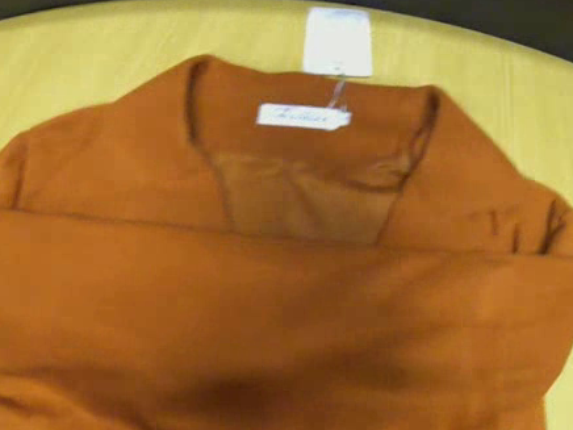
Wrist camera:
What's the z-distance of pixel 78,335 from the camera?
238 mm
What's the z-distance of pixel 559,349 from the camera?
212 mm
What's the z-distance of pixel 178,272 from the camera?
248 mm
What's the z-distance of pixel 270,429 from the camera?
204 mm
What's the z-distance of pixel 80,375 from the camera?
231 mm
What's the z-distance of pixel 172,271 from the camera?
248 mm
